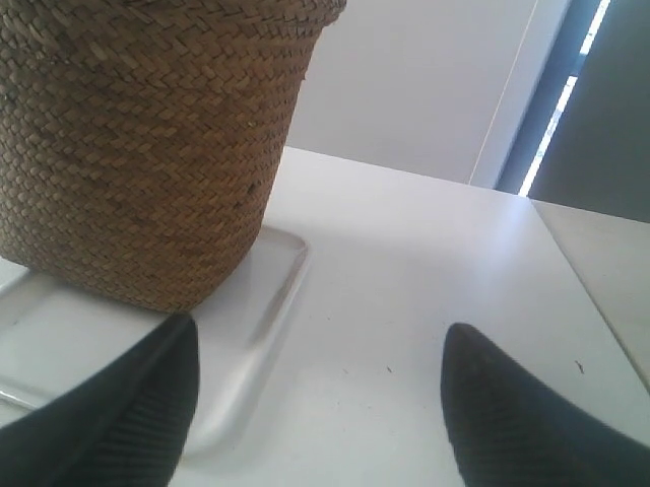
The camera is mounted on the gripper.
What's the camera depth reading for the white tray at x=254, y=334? 38.4 centimeters
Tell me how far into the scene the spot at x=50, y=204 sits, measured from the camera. 31.9 centimeters
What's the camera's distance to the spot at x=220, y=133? 30.8 centimeters
